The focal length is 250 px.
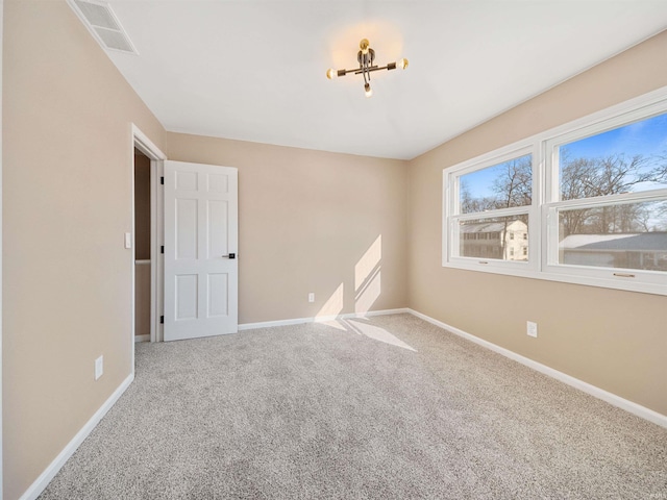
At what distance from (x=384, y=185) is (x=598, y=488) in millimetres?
3693

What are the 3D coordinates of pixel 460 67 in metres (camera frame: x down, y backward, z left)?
(-1.44, -2.00, -1.00)

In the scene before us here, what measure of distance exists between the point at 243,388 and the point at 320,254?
83.2 inches

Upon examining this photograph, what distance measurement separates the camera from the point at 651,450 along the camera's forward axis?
147 cm

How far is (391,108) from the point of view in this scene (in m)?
2.63

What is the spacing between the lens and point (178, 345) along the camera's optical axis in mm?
2938

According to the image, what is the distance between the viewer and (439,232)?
3.63m

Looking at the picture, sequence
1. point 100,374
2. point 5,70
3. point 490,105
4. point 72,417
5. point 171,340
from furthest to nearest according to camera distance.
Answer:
point 171,340, point 490,105, point 100,374, point 72,417, point 5,70

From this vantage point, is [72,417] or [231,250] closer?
[72,417]

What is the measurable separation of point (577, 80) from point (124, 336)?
169 inches

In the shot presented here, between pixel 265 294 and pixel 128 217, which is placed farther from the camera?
pixel 265 294

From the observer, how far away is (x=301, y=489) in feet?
4.03

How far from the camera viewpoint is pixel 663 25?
1.62 metres

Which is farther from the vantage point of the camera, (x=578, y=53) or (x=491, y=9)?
(x=578, y=53)

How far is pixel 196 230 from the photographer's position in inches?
124

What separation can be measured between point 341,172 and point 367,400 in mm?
3083

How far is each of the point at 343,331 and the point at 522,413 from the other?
6.67 ft

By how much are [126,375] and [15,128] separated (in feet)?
6.23

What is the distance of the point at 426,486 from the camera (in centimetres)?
124

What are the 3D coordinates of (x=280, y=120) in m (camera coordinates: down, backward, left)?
(-1.47, -2.87, 0.60)

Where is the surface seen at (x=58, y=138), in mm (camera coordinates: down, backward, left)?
(-613, -1386, 1502)

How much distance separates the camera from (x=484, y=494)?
120 cm

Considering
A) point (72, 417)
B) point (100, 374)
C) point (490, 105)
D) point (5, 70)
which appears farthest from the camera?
point (490, 105)
